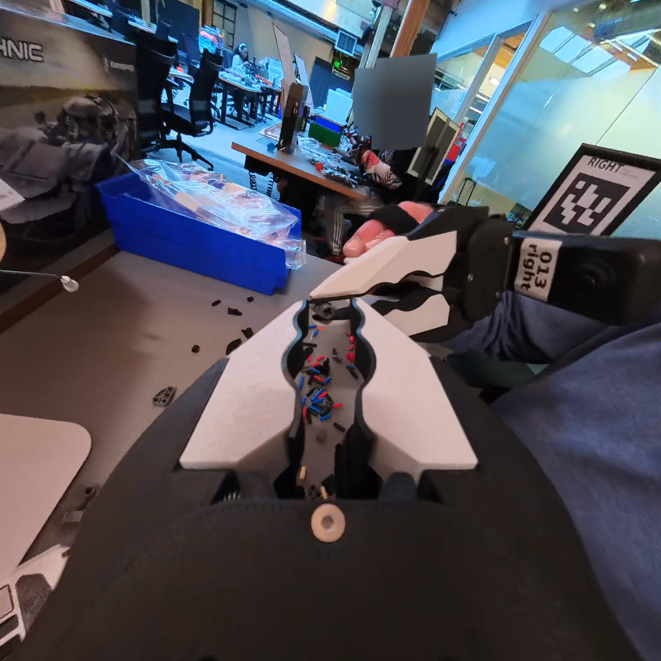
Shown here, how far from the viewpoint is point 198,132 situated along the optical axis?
2.634m

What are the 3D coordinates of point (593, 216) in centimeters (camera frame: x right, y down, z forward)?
(76.6, -33.3, 80.7)

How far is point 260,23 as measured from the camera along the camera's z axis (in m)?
4.940

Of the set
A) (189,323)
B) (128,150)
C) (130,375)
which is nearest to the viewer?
(130,375)

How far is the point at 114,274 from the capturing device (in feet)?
1.377

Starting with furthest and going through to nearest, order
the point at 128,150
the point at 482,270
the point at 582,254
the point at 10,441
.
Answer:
the point at 128,150 → the point at 10,441 → the point at 482,270 → the point at 582,254

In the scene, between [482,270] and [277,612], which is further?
[482,270]

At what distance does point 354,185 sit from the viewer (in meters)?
1.627

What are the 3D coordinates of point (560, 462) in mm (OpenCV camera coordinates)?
(229, 131, 276)

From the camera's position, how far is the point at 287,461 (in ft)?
0.241

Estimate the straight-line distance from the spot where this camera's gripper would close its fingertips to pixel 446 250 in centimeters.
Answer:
8.4

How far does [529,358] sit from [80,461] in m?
0.550

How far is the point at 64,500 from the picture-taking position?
21.9cm

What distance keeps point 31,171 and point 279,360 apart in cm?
45.4

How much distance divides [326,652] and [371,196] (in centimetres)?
216.3

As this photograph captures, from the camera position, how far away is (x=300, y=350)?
105 millimetres

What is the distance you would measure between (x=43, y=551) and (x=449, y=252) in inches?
13.58

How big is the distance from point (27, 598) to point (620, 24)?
4.433 m

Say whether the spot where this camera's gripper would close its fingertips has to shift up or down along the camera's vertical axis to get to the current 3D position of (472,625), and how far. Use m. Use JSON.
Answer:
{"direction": "down", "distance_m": 0.057}

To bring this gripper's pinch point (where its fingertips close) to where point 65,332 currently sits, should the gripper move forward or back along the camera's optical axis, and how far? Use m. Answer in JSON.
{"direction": "forward", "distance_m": 0.172}

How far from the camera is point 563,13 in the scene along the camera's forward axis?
271.3 centimetres

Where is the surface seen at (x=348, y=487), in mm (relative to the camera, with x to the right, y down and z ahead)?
(19, 165, 291)

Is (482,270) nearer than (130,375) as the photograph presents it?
Yes

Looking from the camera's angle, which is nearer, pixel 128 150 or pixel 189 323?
pixel 189 323

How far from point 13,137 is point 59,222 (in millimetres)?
112

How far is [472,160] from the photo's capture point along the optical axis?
3.684m

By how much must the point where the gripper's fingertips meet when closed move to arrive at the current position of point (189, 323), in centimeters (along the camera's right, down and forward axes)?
(-20.3, 0.5, 24.7)
